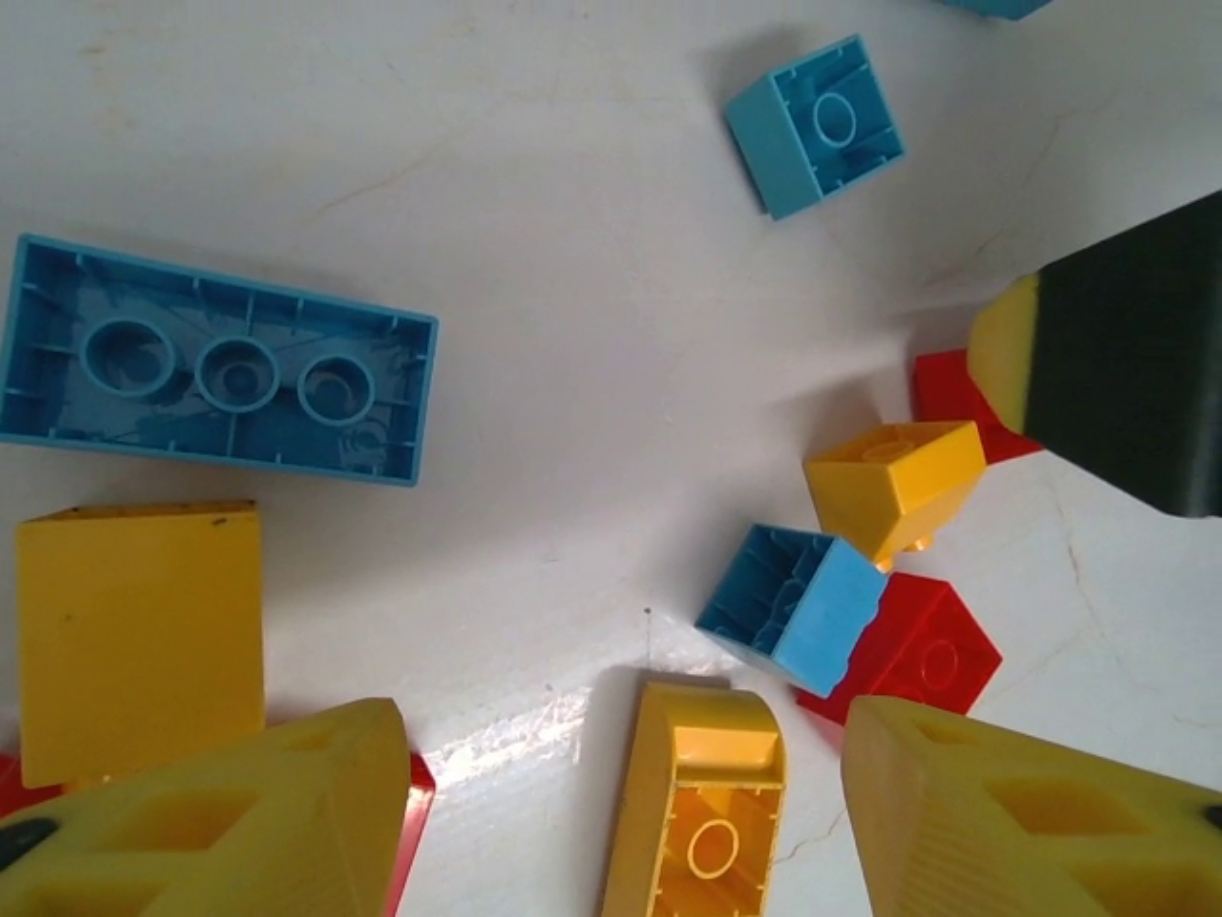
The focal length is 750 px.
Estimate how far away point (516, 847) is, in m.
0.170
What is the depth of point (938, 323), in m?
0.223
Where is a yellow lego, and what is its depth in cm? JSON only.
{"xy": [707, 765], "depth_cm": 16.8}
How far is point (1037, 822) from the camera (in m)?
0.071
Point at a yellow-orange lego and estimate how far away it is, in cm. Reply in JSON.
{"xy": [138, 597], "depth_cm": 11.2}
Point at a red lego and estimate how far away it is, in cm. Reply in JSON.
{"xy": [944, 390], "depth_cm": 20.8}
